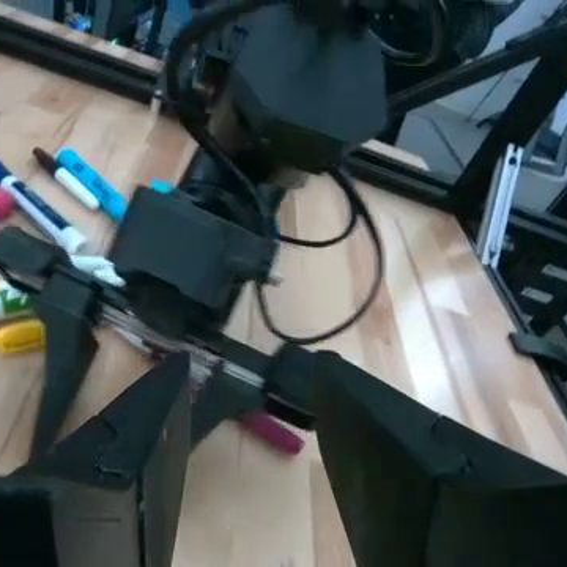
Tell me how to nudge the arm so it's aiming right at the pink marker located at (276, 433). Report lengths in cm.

right by 2.9 centimetres, down by 12.5 centimetres

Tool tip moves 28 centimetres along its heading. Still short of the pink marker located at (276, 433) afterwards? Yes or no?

no

